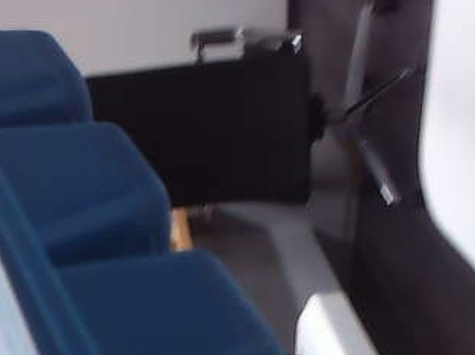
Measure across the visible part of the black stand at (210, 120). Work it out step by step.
Actual size: about 37.8 cm
Opposite edges: (198, 60), (228, 202)
Apparent size = sqrt((228 - 198)^2 + (202 - 60)^2) = 145 px
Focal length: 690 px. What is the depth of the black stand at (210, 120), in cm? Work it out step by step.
Distance = focal length * actual size / apparent size = 690 * 37.8 / 145 = 179.9 cm
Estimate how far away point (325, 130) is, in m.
1.983
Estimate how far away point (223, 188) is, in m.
1.805
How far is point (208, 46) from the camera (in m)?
1.909
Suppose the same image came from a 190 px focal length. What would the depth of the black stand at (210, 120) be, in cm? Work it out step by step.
Distance = focal length * actual size / apparent size = 190 * 37.8 / 145 = 49.5 cm
